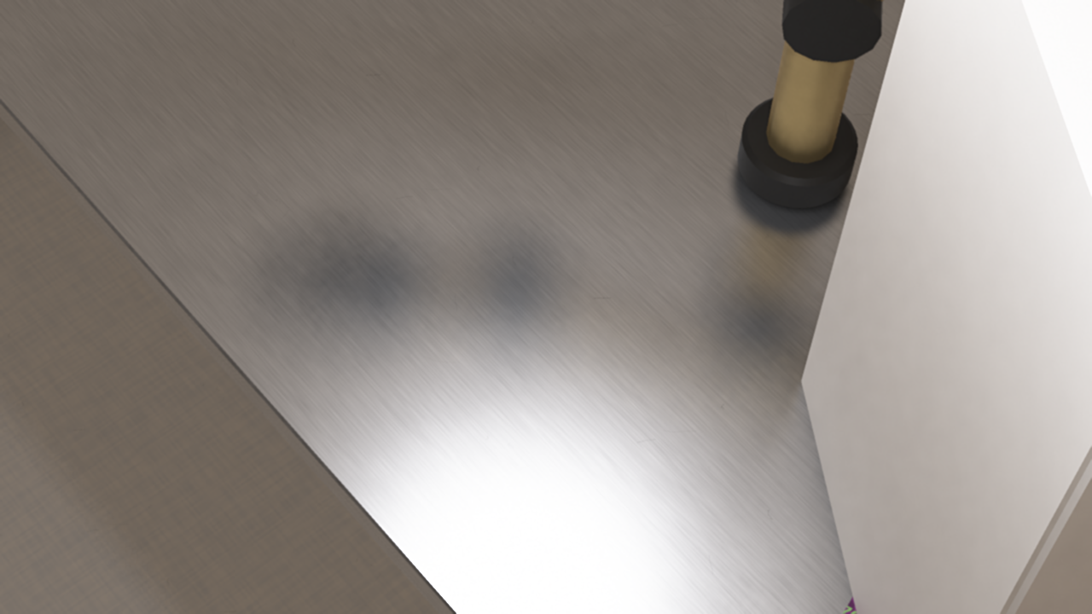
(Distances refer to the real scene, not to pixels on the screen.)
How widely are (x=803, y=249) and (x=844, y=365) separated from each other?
0.202 metres

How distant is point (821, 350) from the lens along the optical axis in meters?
1.287

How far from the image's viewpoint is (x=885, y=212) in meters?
1.106

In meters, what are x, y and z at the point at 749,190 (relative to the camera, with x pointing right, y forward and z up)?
(0.151, 1.446, 0.087)

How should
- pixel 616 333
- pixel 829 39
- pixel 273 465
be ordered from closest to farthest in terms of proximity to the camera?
pixel 829 39, pixel 616 333, pixel 273 465

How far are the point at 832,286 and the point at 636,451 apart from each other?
183 mm

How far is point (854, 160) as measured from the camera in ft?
4.677

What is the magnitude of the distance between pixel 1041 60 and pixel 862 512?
44.7 cm

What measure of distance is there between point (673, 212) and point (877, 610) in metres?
0.359

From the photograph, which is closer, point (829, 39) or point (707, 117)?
point (829, 39)

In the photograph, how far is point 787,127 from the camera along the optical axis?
54.79 inches

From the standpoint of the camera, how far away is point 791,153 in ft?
4.627

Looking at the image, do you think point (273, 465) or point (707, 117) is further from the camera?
point (273, 465)

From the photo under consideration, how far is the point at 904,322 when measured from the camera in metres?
1.088

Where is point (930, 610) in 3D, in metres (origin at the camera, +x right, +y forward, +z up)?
(0.216, 1.092, -0.170)

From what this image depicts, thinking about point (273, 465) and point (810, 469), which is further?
point (273, 465)

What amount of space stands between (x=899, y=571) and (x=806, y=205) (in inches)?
14.38

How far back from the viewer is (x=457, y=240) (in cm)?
141.3

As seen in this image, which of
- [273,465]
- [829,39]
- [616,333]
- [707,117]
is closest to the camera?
[829,39]

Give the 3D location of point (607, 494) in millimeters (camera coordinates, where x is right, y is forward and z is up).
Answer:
(41, 1304, -126)

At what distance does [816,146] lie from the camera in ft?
4.601

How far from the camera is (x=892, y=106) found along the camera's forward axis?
3.511 ft

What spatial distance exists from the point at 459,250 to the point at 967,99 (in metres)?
0.540
